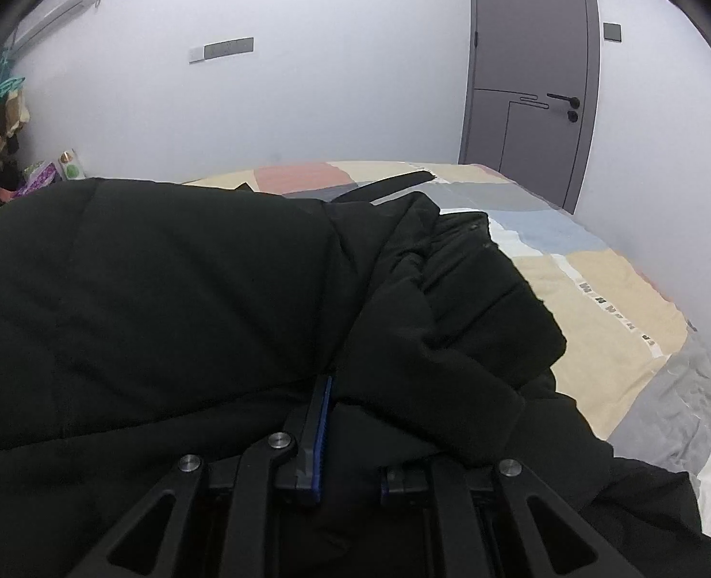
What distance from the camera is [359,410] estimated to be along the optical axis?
0.087 meters

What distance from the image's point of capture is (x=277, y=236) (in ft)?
0.399

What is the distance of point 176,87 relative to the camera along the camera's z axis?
1.062m

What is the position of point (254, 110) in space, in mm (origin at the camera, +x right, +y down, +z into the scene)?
(-527, -948, 1284)

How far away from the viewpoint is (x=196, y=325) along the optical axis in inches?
3.88

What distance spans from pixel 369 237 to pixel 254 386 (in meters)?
0.084

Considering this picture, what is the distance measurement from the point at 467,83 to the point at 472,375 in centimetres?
197.6

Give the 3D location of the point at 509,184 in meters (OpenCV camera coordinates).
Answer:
(0.391, -0.273, 0.650)

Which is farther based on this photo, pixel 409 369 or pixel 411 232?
pixel 411 232

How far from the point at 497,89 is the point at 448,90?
1.073 ft

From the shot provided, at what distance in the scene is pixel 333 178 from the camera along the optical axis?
1.875 ft

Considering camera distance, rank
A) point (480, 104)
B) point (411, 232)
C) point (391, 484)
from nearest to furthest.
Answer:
point (391, 484)
point (411, 232)
point (480, 104)

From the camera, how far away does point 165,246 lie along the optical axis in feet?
0.330

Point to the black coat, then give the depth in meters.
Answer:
[190, 310], 0.099 meters

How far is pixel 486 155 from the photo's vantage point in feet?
4.770

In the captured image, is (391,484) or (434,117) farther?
(434,117)

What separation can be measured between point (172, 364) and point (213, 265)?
42mm

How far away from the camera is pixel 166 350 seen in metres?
0.091
